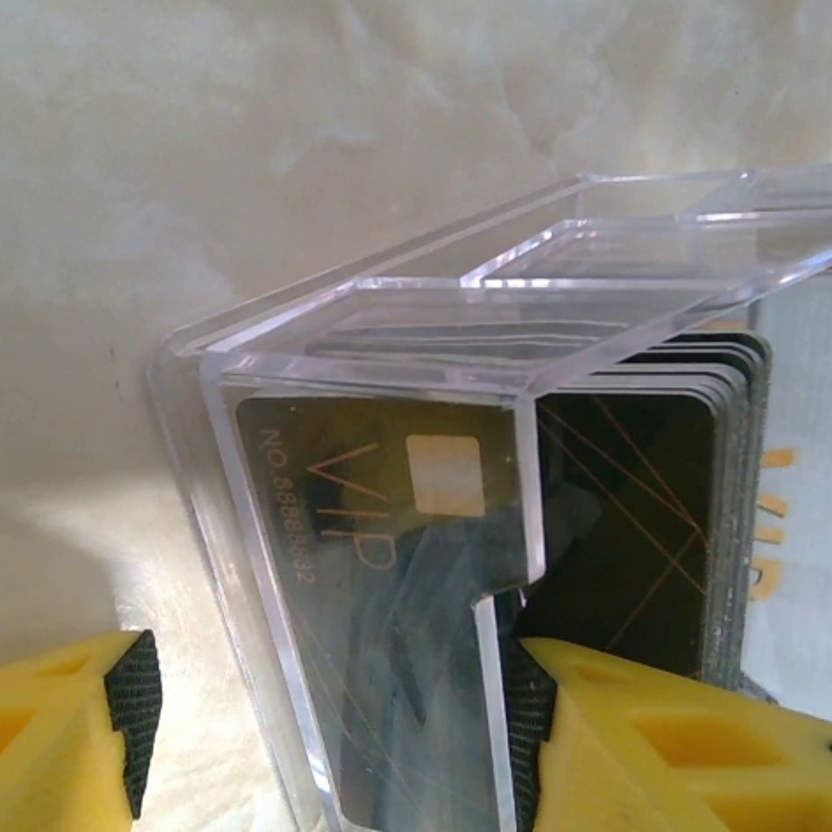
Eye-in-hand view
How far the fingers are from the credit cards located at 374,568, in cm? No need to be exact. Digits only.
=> 2
